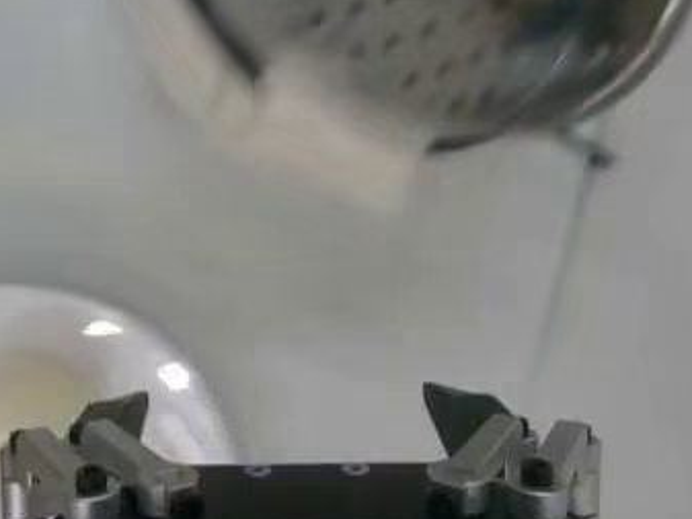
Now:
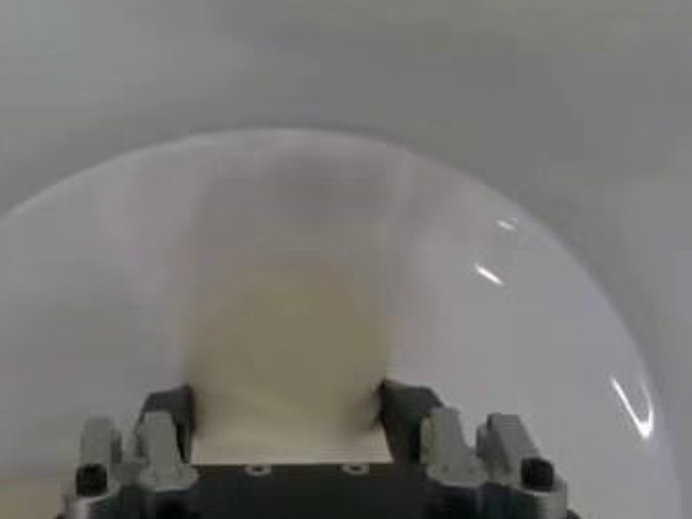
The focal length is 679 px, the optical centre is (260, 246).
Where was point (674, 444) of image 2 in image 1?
hidden
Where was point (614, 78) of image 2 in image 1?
[257, 291]
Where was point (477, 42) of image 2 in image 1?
[180, 257]
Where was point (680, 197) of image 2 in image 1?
[284, 363]
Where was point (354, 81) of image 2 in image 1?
[104, 265]
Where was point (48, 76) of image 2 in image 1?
out of view
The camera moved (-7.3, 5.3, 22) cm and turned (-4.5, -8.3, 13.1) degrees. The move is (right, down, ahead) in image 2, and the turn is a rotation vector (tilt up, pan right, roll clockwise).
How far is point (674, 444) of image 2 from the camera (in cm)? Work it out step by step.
Match in image 1: hidden, so can't triangulate
Depth: about 28.7 cm
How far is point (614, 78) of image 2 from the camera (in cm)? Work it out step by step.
Match in image 1: (257, 291)
Lens distortion: small
Corrected for the turn = (257, 291) rotated by (4.5, 8.3, -13.1) degrees = (359, 226)
Shift in x = 359 - 614 = -255 px
Pixels from centre = 359 - 260 = 99 px
Depth = (focal length * move right - pixels from centre * move ahead) / shift = (679 * (-7.3) - 99 * 22) / (-255) = (-4956.7 - 2178) / (-255) = -7134.7 / (-255) = 28.0 cm
